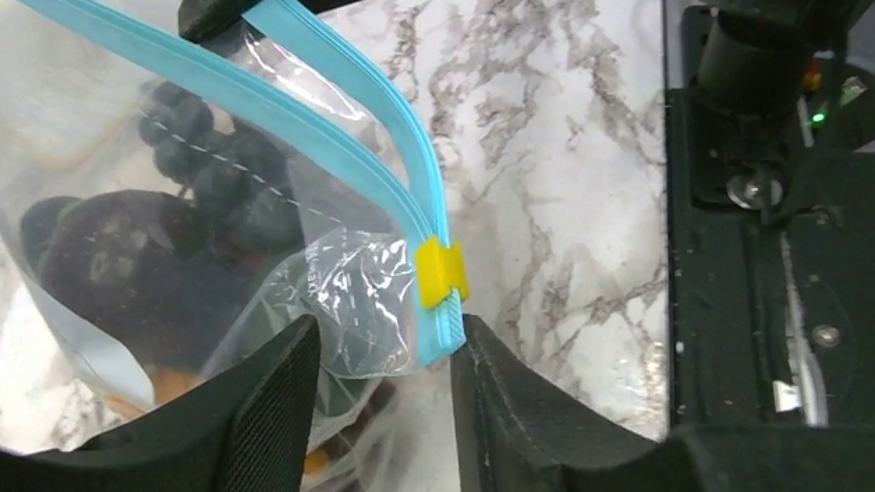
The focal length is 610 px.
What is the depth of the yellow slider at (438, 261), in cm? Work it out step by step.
Real size ≈ 1.4 cm
Endpoints: (434, 236), (445, 299)
Size in pixels = √((445 − 434)² + (299 − 236)²) = 64 px
Depth = focal length × real size ÷ size in pixels = 610 × 1.4 ÷ 64 = 13.3 cm
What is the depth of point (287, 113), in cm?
14.1
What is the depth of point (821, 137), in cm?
39.0
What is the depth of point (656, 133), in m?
0.415
